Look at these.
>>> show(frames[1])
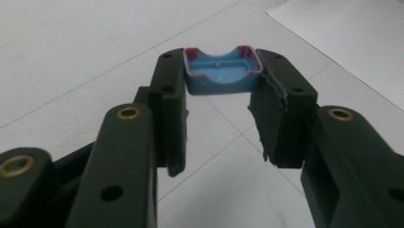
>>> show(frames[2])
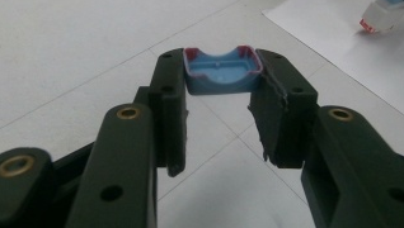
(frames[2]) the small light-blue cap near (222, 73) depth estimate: 8.5 centimetres.
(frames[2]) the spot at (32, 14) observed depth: 21.3 centimetres.
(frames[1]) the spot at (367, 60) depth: 20.3 centimetres.
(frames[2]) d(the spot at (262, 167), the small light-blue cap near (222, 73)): 8.7 centimetres.
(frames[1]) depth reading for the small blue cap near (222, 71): 8.6 centimetres.
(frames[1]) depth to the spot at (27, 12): 21.5 centimetres.
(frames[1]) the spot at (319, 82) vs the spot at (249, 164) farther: The spot at (319, 82).
